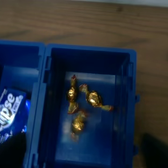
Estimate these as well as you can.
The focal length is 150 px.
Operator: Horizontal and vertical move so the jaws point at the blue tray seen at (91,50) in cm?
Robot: The alignment correction needed for the blue tray seen at (91,50) in the gripper frame is 0.4 cm to the right and 2.7 cm up.
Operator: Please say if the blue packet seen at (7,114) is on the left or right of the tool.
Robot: The blue packet seen at (7,114) lies to the gripper's left.
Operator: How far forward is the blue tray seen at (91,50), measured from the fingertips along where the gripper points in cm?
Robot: Only counting the approach direction, the blue tray seen at (91,50) is forward of the fingertip plane by 9.7 cm.
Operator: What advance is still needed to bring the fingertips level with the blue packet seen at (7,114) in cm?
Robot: Projected onto the approach axis, the distance from the fingertips to the blue packet seen at (7,114) comes to 8.7 cm.
